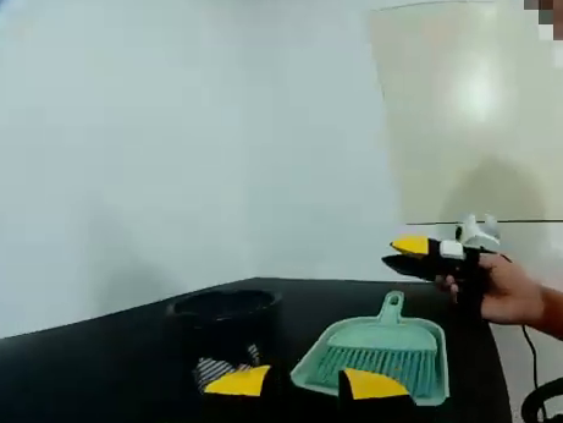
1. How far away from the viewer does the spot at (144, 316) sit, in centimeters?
47.2 cm
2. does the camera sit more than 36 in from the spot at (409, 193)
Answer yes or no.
No
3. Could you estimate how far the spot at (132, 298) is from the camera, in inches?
21.5 in
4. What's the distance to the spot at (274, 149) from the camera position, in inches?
34.3 in
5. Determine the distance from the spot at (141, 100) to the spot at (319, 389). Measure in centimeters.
75.3 cm
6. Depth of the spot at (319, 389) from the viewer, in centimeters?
18.6 cm
